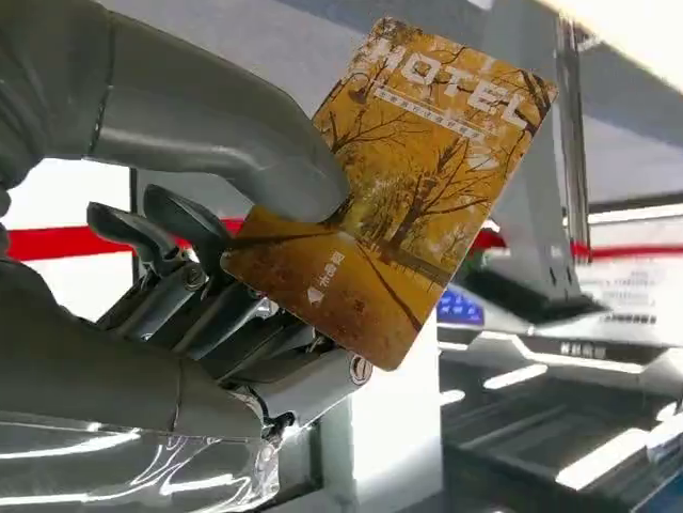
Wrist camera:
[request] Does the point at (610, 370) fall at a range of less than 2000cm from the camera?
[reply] Yes.
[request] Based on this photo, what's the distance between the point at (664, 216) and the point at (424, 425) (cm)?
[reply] Best guess: 491.5cm.
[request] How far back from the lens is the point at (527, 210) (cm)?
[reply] Roughly 122.0cm.
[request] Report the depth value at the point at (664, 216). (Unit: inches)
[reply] 247.5in, roughly.
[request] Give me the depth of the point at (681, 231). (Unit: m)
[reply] 6.179m, roughly.
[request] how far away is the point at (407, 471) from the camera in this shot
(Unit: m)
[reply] 3.504m.
